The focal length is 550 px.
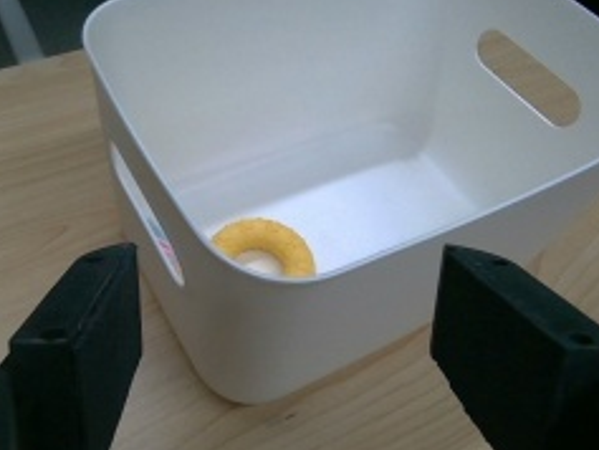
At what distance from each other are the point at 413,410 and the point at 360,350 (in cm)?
5.1

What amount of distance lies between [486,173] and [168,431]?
0.28 meters

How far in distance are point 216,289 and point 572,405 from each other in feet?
0.46

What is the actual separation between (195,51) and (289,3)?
0.206 ft

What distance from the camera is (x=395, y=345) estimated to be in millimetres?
342

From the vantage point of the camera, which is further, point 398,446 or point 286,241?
point 286,241

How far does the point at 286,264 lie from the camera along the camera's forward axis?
1.118ft

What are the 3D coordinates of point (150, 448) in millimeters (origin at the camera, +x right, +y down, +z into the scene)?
(-78, 117, 274)

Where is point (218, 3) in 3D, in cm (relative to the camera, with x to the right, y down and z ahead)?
(-4.4, -11.8, 29.5)

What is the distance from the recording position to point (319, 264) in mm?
361

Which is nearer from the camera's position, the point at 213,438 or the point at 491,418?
the point at 491,418

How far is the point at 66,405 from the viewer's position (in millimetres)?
67

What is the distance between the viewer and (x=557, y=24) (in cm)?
33.3

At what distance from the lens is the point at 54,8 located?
147.3 cm

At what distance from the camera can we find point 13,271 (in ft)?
1.04

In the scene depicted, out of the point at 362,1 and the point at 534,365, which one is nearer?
the point at 534,365

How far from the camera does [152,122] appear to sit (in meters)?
0.32

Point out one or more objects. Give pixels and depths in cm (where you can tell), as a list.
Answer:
- yellow ring (264, 246)
- white bin (585, 140): 34.1 cm
